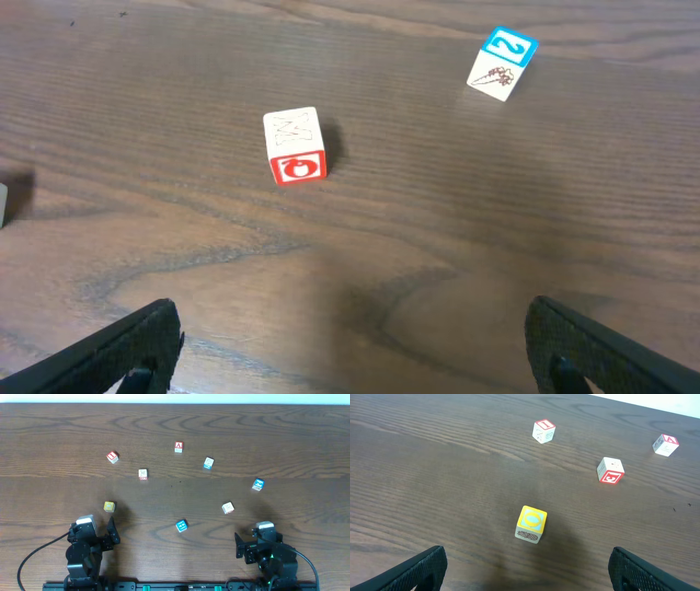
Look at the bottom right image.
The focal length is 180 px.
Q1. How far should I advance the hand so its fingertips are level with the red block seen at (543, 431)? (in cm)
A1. Roughly 26.8cm.

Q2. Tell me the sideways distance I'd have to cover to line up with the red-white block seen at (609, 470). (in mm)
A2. 132mm to the right.

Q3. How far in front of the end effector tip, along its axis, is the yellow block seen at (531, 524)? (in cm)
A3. Roughly 9.4cm.

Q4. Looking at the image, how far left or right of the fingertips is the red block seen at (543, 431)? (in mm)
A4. 32mm to the right.

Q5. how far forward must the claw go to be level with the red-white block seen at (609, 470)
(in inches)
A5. Roughly 7.7in.

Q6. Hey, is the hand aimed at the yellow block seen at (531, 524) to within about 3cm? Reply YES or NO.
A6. NO.

